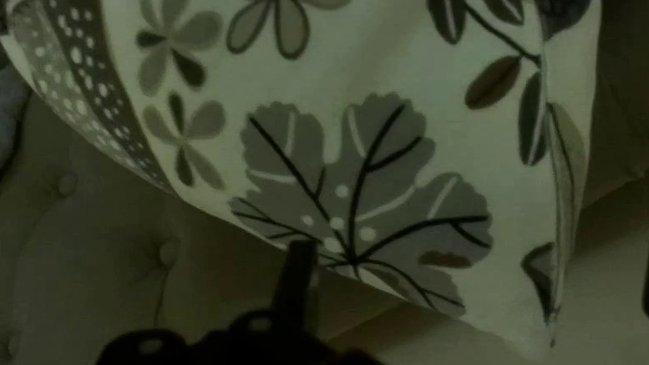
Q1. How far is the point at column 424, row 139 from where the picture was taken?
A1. 23.8 cm

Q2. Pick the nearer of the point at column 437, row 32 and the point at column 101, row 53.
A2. the point at column 437, row 32

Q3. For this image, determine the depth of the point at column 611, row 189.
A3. 36.9 cm

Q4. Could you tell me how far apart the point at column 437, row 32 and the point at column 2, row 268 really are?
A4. 43.9 cm

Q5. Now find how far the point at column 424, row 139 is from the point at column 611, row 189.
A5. 19.2 cm

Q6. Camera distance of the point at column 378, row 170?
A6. 24.5 cm

